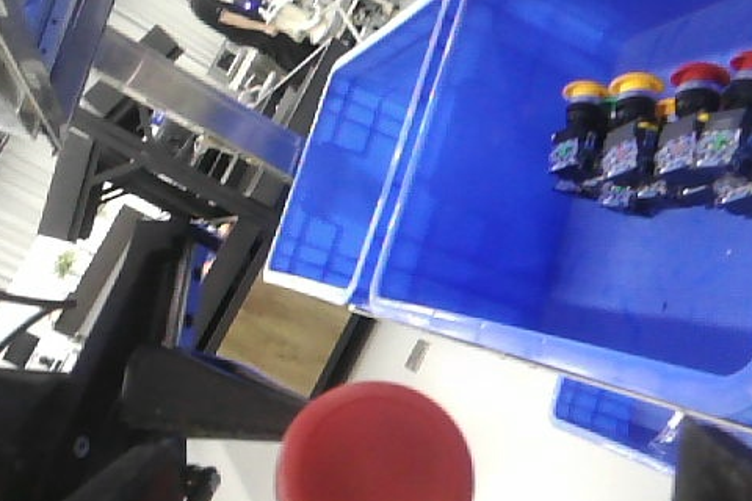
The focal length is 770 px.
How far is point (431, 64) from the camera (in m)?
0.704
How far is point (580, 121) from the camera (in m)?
0.630
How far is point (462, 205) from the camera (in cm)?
66.5
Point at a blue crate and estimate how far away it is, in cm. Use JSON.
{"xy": [356, 157], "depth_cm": 111.4}
